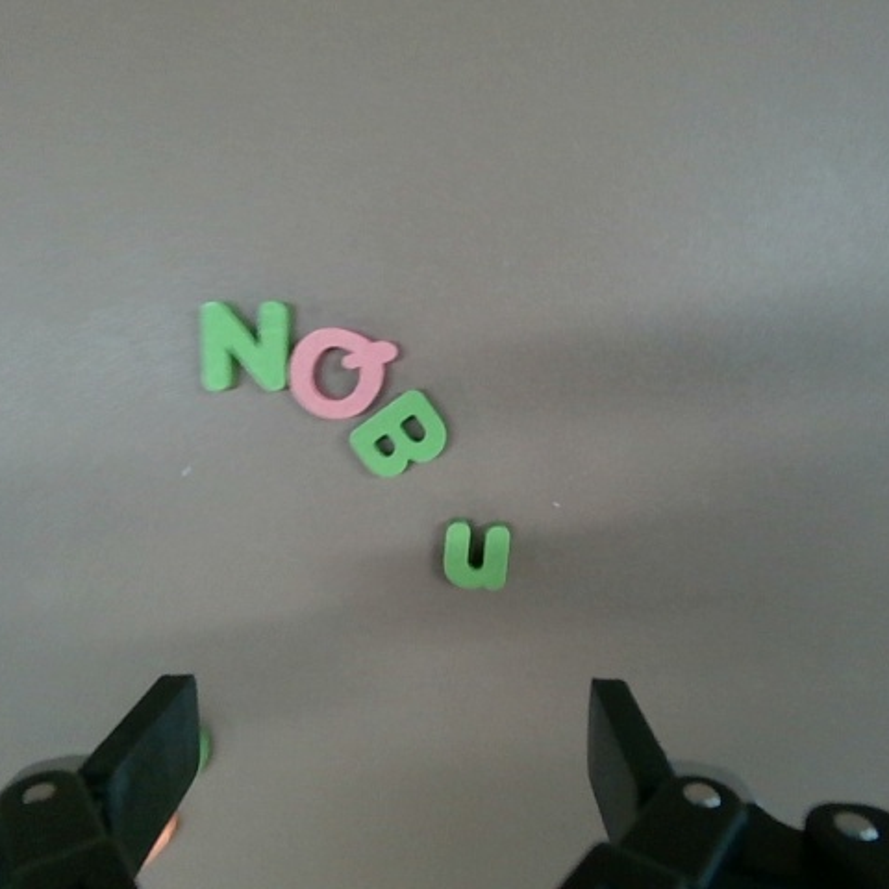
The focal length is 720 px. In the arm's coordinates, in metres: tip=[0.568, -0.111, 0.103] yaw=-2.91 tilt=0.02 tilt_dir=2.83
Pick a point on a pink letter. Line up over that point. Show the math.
Pink letter: pixel (334, 375)
Spot straight below the gripper: (406, 590)
Offset right in the picture ≈ -0.024 m
Offset up in the picture ≈ 0.082 m
Picture right, in the arm's axes = (cos(yaw), sin(yaw)) = (cos(-2.91), sin(-2.91)) = (-0.973, -0.230)
Picture up, in the arm's axes = (-sin(yaw), cos(yaw)) = (0.230, -0.973)
Move = offset right × picture right + offset up × picture up = -0.024 × (-0.973, -0.230) + 0.082 × (0.230, -0.973) = (0.042, -0.074) m
Goal = tip + move = (0.568, -0.111) + (0.042, -0.074) = (0.610, -0.185) m
Distance to move = √(0.042² + (-0.074)²) = 0.085 m
Lined up before the move (within 0.02 m)? 0.085 ≥ 0.02, so no
